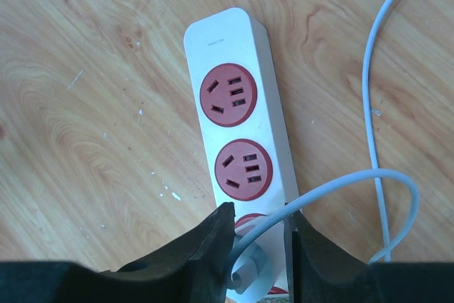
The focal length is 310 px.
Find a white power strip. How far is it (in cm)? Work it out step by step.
Location: (230, 62)
Endpoints: (200, 123), (280, 107)
Size in pixels = sqrt((280 - 200)^2 + (123 - 107)^2) = 82 px
Actual size: about 5.0 cm
Distance from the camera = focal length * actual size / size in pixels = 310 * 5.0 / 82 = 18.9 cm
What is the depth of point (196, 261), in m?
0.08
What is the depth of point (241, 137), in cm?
18.1
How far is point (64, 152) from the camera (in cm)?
26.4
